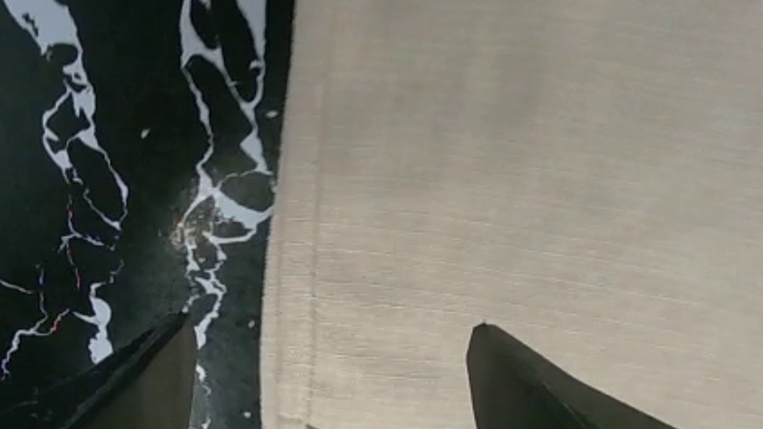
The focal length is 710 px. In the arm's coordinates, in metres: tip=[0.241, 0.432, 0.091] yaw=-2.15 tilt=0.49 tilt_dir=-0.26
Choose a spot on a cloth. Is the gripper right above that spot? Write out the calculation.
Cloth: at (597, 98)
Going straight down, the gripper lands at: (367, 221)
Offset right in the image ≈ 0.062 m
Offset up in the image ≈ 0.038 m
Image right, in the arm's axes = (cos(yaw), sin(yaw)) = (cos(-2.15), sin(-2.15)) = (-0.547, -0.837)
Image up, in the arm's axes = (-sin(yaw), cos(yaw)) = (0.837, -0.547)
Move = offset right × image right + offset up × image up = 0.062 × (-0.547, -0.837) + 0.038 × (0.837, -0.547) = (-0.002, -0.073) m
New position = tip + move = (0.241, 0.432) + (-0.002, -0.073) = (0.239, 0.359) m
Length of the move = √((-0.002)² + (-0.073)²) = 0.073 m
Lined up (within 0.02 m)? 0.073 ≥ 0.02, so no
